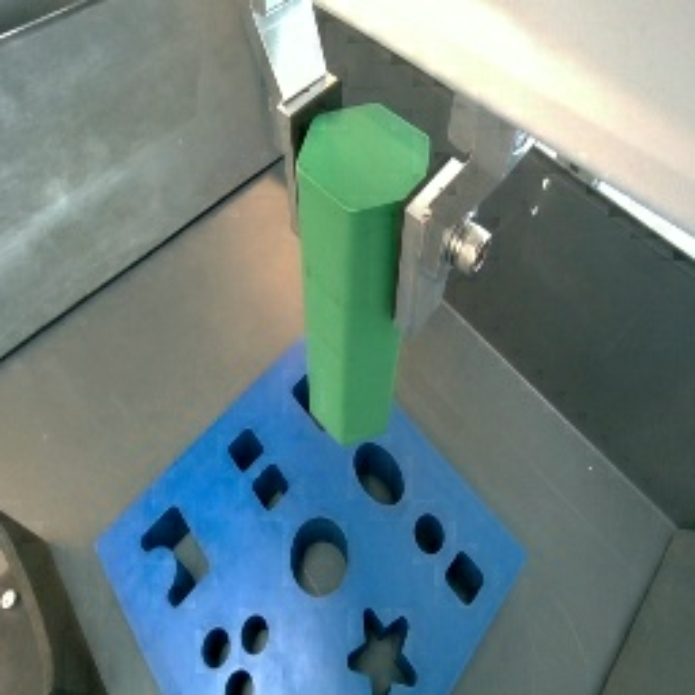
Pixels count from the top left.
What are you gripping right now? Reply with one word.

Peg

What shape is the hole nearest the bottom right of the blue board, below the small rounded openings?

It is shaped like a five-pointed star.

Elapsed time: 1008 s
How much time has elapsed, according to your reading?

The elapsed time is 1008 seconds.

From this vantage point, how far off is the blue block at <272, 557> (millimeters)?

311 mm

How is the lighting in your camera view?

Bright, with some glare on metal

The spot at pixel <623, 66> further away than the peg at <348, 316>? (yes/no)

No

